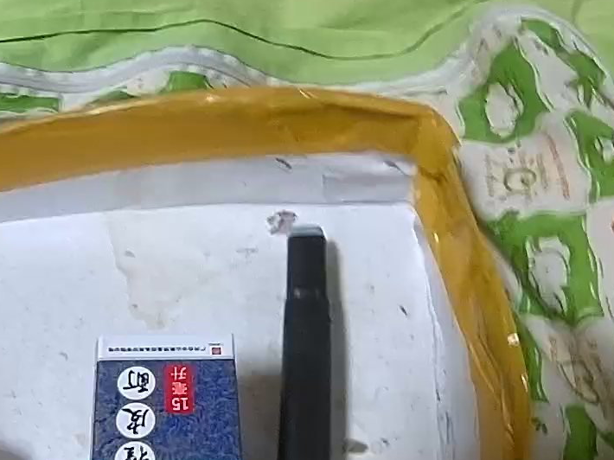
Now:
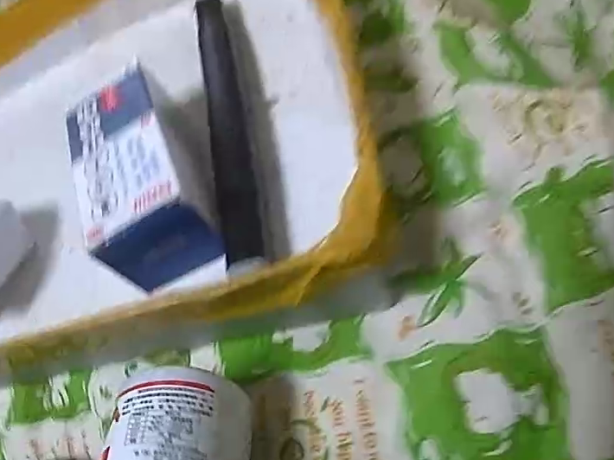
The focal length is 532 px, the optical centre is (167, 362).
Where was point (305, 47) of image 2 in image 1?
[415, 374]
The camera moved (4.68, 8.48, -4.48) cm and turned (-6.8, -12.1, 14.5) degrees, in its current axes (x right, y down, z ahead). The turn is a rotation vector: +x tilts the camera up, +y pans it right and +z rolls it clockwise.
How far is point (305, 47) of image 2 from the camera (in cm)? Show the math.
Match in image 1: (415, 374)
Lens distortion: too large to triangulate
Estimated depth: about 17.1 cm
